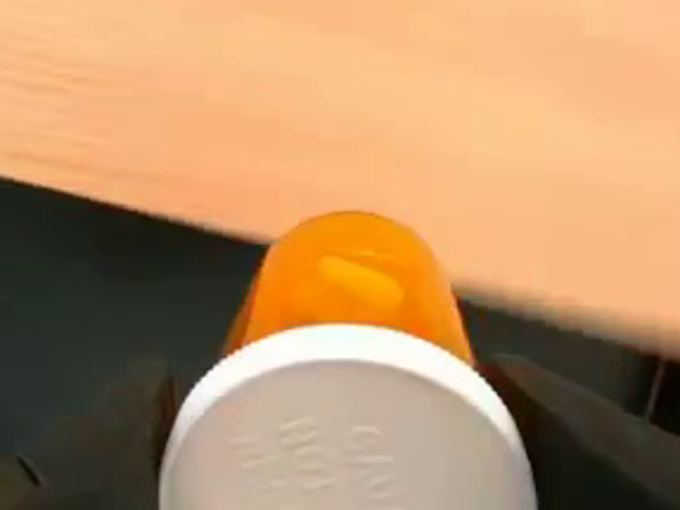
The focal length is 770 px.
Q1. Tell me the distance from the viewpoint to the orange bottle located at (347, 468). Answer in millimetres.
A1. About 86 mm.

Q2. How do the spot at pixel (648, 368) and the spot at pixel (560, 74) compare, which is closer to the camera?
A2. I'd say the spot at pixel (560, 74).

Q3. Which sits further from the lens, the spot at pixel (249, 451) or the spot at pixel (456, 96)?
A3. The farther one is the spot at pixel (456, 96).

Q4. How far apart are the spot at pixel (411, 62) and the orange bottle located at (347, 468) in real space, point to point, in millimetres?
A4. roughly 151 mm

Q5. Find the depth of the spot at pixel (278, 103). Answer in millimetres.
A5. Somewhere near 211 mm.

Q6. Can you measure the spot at pixel (456, 96) to the spot at pixel (290, 295), in millimetres?
A6. About 130 mm.

Q7. which one closer to camera, the spot at pixel (411, 62) or the spot at pixel (290, 295)?
A7. The spot at pixel (290, 295), by the look of it.

